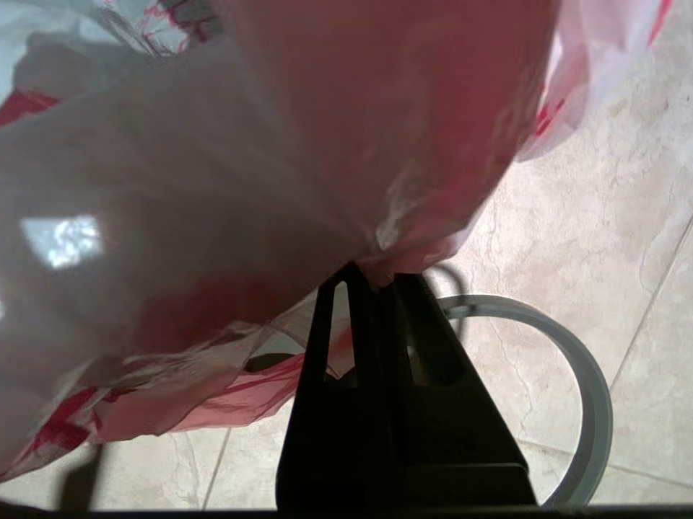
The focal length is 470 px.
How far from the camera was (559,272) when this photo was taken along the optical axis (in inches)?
14.88

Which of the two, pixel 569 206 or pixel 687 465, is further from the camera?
pixel 687 465

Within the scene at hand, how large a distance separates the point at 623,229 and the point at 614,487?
24.2 cm

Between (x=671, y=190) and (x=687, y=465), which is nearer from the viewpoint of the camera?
(x=671, y=190)

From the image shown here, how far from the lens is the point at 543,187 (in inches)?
14.18

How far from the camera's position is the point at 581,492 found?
416mm

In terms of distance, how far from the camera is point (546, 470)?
418mm

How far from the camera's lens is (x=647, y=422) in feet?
1.38

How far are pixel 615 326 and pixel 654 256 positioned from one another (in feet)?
0.21

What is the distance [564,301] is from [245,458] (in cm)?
29.1

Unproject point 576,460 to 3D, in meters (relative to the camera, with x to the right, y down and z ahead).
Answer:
(0.204, 0.179, 0.418)

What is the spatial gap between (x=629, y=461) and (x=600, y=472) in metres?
0.03

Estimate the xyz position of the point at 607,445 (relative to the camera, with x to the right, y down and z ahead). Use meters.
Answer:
(0.231, 0.166, 0.418)

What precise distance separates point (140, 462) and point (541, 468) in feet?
1.13

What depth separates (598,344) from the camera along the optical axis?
0.40 m

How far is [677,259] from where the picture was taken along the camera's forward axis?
389 mm

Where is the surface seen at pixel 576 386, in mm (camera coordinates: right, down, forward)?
(197, 109, 404)

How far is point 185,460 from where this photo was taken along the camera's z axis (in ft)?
1.21

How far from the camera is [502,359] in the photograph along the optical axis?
389 millimetres

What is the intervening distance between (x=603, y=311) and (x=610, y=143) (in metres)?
0.14
